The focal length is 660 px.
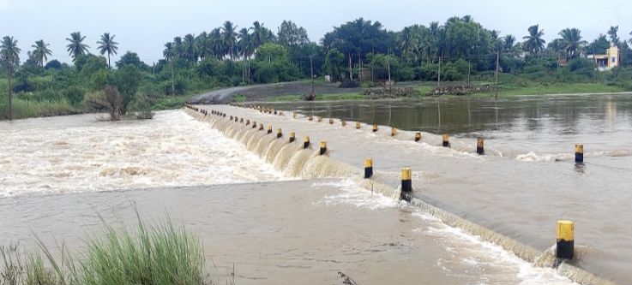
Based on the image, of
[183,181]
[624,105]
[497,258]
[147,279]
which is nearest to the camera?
[147,279]

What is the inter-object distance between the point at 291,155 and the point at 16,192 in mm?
7404

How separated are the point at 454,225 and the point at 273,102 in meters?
59.9

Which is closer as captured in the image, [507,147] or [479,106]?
[507,147]

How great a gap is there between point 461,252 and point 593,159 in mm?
10045

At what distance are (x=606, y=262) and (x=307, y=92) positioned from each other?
230 ft

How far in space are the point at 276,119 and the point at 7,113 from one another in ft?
95.9

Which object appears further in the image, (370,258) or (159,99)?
(159,99)

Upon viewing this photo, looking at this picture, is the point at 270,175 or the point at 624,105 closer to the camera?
the point at 270,175

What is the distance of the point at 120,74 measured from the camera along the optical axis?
56.0 m

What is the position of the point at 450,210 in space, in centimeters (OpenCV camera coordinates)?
(222, 112, 1074)

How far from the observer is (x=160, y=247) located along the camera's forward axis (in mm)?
6899

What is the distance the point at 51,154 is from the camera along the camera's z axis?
85.6 feet

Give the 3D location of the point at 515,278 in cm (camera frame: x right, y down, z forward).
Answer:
(229, 156, 743)

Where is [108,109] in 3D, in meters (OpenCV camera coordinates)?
(-16.85, -2.63, 54.27)

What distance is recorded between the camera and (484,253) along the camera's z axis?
8553mm

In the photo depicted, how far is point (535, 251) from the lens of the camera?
8161mm

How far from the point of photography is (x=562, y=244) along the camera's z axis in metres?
7.61

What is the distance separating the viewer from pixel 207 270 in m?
8.29

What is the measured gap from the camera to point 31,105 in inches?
2292

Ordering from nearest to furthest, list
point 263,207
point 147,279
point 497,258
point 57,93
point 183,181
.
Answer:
point 147,279, point 497,258, point 263,207, point 183,181, point 57,93

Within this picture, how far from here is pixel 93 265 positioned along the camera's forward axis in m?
6.74

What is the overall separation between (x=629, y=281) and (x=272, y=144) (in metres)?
16.4
